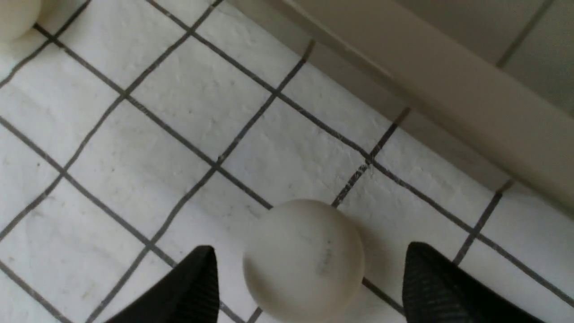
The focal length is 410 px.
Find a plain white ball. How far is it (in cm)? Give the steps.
Pixel: (303, 258)
Edges: (243, 261), (364, 261)
Size in pixels = 364 − 243 = 121 px
Physical size ≈ 3.8 cm
Distance from the camera = focal length × physical size ÷ size in pixels = 410 × 3.8 ÷ 121 = 12.9 cm
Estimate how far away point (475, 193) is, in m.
0.160
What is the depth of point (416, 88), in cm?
7.6
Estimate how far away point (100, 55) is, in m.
0.178
